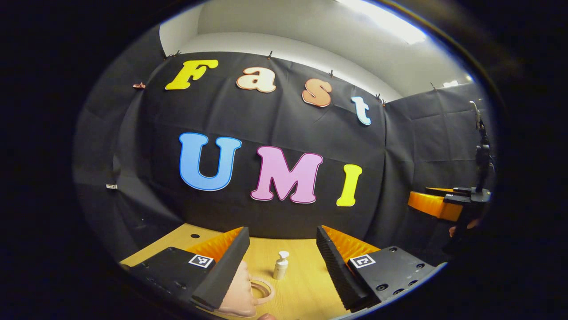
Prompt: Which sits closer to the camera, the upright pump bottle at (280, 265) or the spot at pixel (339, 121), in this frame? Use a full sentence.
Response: For the upright pump bottle at (280, 265) versus the spot at pixel (339, 121), closer to the camera is the upright pump bottle at (280, 265).

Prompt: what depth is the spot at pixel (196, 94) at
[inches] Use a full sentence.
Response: Along the camera's viewing axis, the spot at pixel (196, 94) is 23.1 inches out.

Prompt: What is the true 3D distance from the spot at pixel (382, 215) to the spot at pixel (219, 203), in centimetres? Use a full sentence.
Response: From the spot at pixel (382, 215) to the spot at pixel (219, 203) it is 112.4 centimetres.

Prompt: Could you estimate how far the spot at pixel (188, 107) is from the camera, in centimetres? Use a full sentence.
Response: Measured from the camera, the spot at pixel (188, 107) is 57.7 centimetres away.

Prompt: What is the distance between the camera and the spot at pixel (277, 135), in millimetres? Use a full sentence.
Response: Looking through the camera, the spot at pixel (277, 135) is about 692 millimetres away.

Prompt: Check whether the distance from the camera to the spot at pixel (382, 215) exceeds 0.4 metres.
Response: yep

